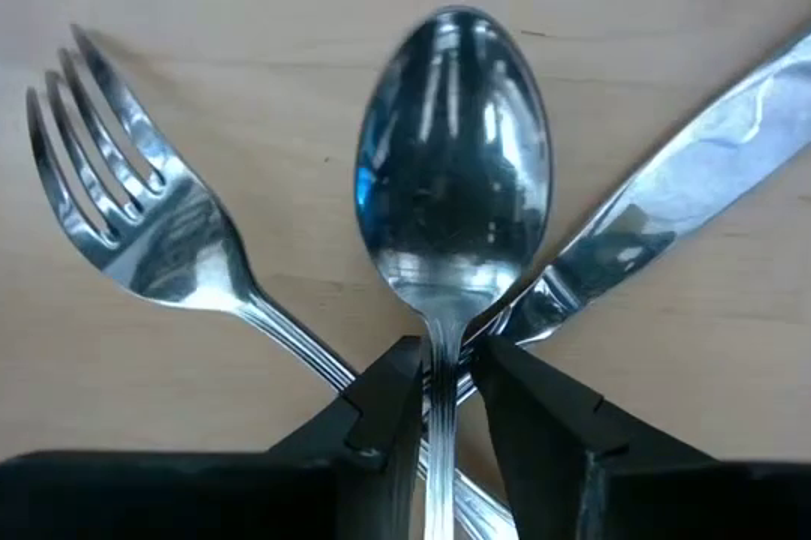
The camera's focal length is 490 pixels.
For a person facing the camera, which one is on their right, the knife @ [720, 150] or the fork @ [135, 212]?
the fork
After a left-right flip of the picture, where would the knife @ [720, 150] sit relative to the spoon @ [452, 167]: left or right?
left
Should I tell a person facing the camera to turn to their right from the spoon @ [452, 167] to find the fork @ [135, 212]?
yes
